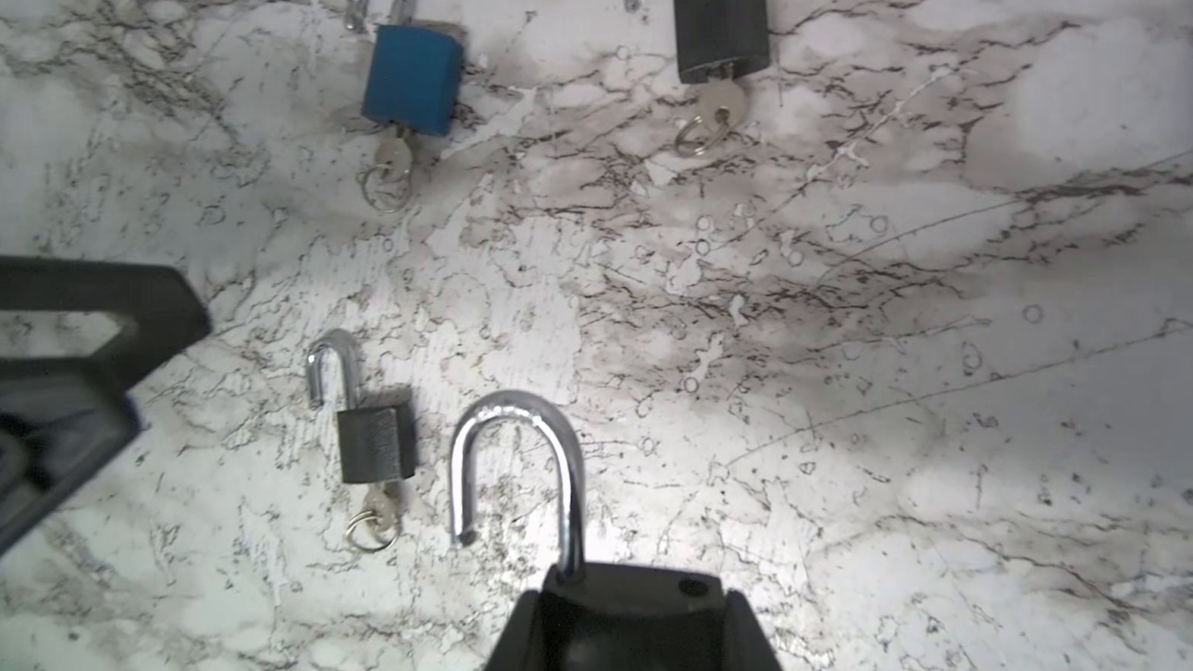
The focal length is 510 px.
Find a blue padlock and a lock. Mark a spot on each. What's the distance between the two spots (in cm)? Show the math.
Blue padlock: at (413, 82), depth ≈ 20.1 cm
Lock: at (377, 430), depth ≈ 20.4 cm
Difference in the image plane ≈ 13.0 cm
Depth difference = 20.4 - 20.1 = 0.3 cm
Straight-line distance = sqrt(difference in the image plane^2 + depth difference^2) = sqrt(13.0^2 + 0.3^2) = 13.0 cm
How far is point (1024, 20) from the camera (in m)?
0.163
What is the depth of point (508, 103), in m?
0.205
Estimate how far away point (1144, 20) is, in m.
0.156
